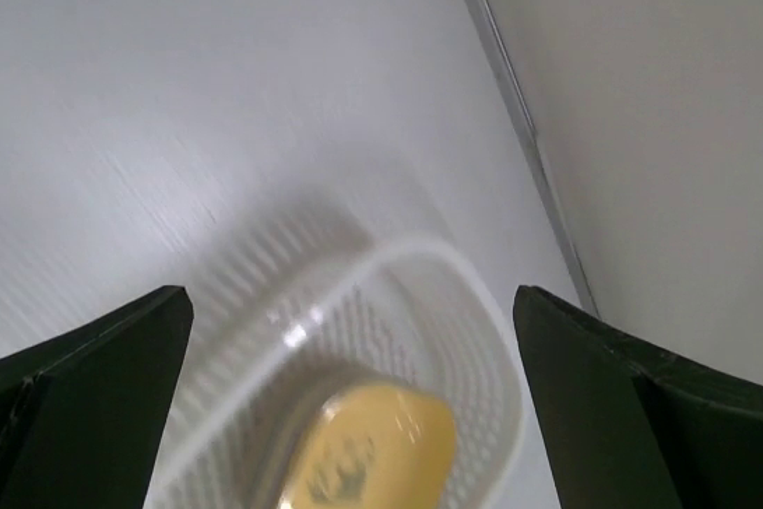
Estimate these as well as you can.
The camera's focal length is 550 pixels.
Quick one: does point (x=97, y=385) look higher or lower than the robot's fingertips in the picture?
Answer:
Point (x=97, y=385) is lower in the picture.
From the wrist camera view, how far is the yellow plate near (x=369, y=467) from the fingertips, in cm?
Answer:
That's about 28.9 cm.
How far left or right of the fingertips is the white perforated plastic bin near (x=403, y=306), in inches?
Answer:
I'd say 1.2 in right.
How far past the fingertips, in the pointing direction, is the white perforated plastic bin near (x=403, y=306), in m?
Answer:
Roughly 0.148 m.
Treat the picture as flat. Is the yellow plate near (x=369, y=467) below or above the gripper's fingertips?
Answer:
The yellow plate near (x=369, y=467) appears below the gripper's fingertips in the picture.
